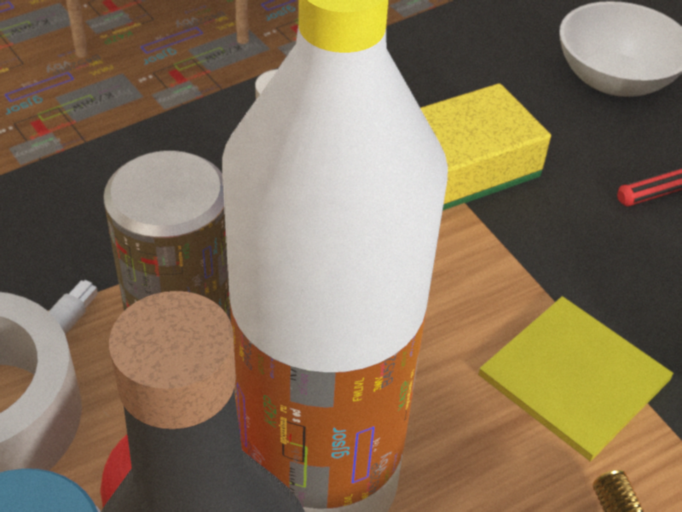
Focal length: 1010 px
Prompt: what is distance of the can located at 169,228 to the camera
I need it in cm. Number only.
Response: 52.1

Prompt: between the plug located at 73,305 and the bottle located at 332,259 which is further from camera
Response: plug

Prompt: Is it the case that pixel 297,328 is closer to the camera than the tile located at 575,377?
Response: yep

Prompt: I'd like the distance from the camera to pixel 228,207. I need it in cm. Number only.
Response: 39.0

